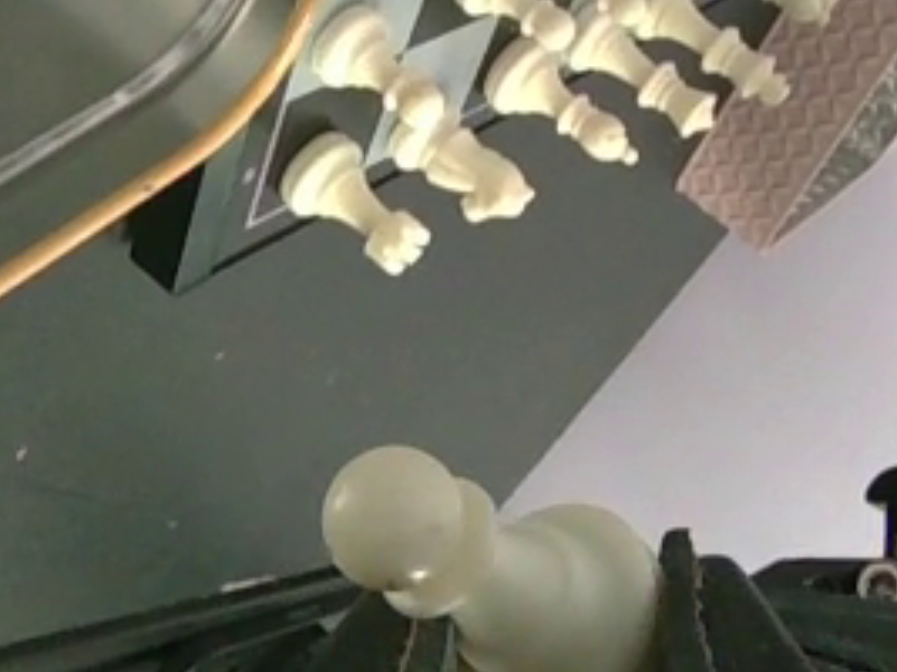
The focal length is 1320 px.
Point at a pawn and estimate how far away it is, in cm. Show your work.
Location: (324, 179)
Endpoints: (300, 154), (409, 263)
Apparent size = √((409 − 300)² + (263 − 154)²) = 154 px
Physical size ≈ 3.0 cm
Depth = focal length × physical size / apparent size = 1320 × 3.0 / 154 = 25.7 cm
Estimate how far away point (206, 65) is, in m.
0.144
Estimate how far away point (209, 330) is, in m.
0.313
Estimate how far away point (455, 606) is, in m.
0.083
